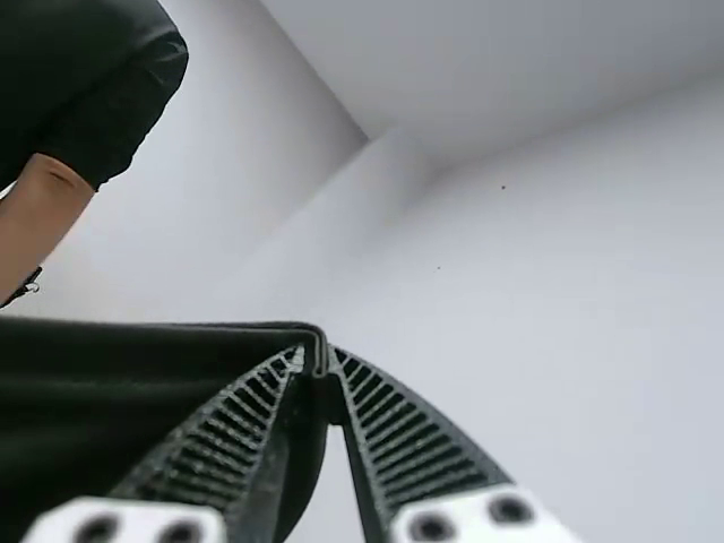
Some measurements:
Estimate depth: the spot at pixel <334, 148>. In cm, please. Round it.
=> 114 centimetres
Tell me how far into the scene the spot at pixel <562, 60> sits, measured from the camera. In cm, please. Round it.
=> 76 centimetres
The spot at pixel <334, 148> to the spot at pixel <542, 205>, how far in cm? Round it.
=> 57 centimetres
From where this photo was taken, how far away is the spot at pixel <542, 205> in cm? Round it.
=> 69 centimetres
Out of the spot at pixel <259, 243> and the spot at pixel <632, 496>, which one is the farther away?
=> The spot at pixel <259, 243>
